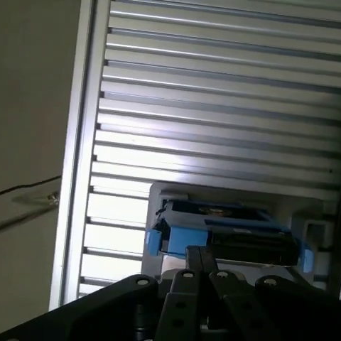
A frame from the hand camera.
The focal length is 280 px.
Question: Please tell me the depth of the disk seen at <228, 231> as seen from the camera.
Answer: 20.2 cm

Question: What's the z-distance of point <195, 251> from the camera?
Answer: 16.2 cm

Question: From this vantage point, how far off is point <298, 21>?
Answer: 34.1 cm

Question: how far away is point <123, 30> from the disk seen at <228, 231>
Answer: 28.5 cm

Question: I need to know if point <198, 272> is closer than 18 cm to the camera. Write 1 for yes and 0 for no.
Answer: 1

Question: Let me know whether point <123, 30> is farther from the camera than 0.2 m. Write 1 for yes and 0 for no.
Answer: 1

